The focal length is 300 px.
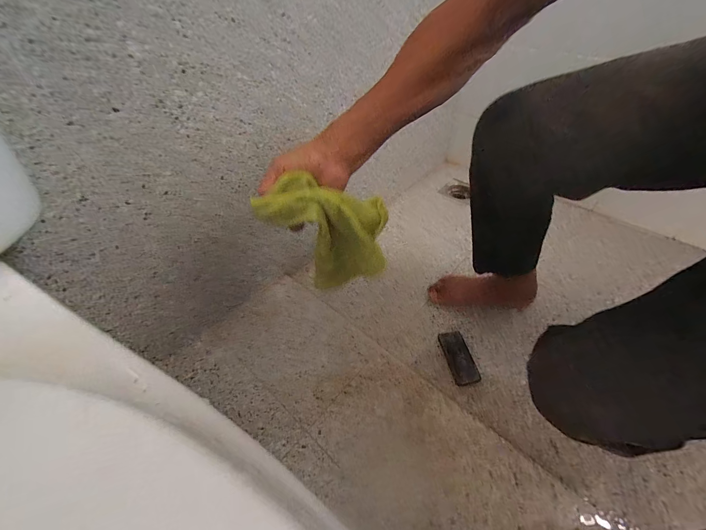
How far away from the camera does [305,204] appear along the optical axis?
13.76 inches

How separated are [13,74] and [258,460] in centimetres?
40.1

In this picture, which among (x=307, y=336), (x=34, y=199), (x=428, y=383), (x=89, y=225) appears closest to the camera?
(x=34, y=199)

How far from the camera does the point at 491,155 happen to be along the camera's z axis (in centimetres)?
43.1

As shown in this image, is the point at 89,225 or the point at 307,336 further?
the point at 307,336

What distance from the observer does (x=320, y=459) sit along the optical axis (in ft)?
1.522

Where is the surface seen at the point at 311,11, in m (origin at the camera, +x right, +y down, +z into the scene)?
(-0.064, -0.389, 0.457)

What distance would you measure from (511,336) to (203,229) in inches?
25.11

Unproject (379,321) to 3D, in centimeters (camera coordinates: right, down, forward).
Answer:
(5.8, 12.4, 66.0)

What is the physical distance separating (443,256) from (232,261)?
527 millimetres

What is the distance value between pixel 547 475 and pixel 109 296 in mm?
703

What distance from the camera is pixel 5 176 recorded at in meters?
0.238

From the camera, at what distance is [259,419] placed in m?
0.502

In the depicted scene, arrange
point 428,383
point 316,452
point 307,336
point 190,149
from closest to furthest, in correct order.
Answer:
point 190,149 < point 316,452 < point 428,383 < point 307,336

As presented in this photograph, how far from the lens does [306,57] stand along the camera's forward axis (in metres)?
0.495

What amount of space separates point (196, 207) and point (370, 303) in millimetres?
405

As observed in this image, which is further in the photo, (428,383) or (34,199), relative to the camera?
(428,383)

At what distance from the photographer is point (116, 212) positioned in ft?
1.282

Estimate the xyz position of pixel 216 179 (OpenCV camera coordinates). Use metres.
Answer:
(-0.217, -0.136, 0.475)

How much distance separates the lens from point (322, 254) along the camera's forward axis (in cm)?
41.2

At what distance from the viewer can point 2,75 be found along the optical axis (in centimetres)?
27.0

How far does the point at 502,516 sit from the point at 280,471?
1.444ft

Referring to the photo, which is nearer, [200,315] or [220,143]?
[220,143]
